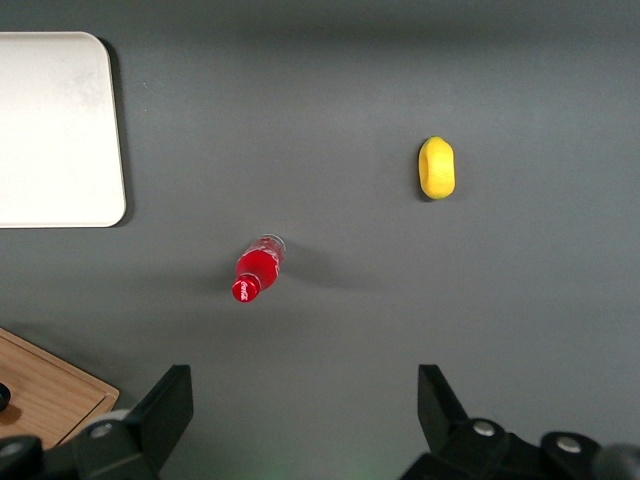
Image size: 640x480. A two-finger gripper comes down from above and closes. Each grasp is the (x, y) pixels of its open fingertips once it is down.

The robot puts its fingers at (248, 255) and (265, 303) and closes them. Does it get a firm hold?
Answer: Yes

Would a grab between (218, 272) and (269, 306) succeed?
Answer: Yes

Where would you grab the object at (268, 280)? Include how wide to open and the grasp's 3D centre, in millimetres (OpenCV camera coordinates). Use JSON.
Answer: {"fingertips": [[232, 267], [271, 288]], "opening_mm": 50, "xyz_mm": [-82, 43, 437]}

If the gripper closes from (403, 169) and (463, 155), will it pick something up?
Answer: Yes

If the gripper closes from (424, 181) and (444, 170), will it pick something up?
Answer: No

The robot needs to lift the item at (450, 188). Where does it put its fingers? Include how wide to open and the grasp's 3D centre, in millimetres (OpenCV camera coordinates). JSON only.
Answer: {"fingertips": [[424, 200], [450, 141]], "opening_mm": 90, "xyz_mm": [162, -100, 552]}

